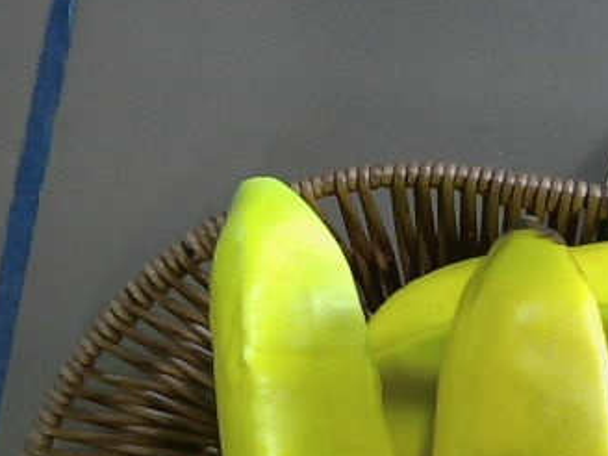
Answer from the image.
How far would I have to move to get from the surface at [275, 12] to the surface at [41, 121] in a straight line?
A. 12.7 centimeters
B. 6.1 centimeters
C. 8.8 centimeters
C.

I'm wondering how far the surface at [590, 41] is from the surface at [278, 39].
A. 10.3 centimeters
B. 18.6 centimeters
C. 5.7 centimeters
A.

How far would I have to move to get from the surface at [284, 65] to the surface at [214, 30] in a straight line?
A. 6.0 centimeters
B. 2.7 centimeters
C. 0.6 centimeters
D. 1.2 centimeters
B.

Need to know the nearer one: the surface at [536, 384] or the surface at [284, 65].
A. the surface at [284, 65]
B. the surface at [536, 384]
B.

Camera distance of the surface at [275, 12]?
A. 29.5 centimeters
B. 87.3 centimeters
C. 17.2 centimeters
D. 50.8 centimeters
A.

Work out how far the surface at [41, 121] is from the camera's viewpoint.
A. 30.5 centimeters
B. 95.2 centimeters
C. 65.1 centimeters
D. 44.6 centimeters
A.

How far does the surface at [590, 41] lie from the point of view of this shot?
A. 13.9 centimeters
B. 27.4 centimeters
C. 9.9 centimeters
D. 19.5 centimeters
B.

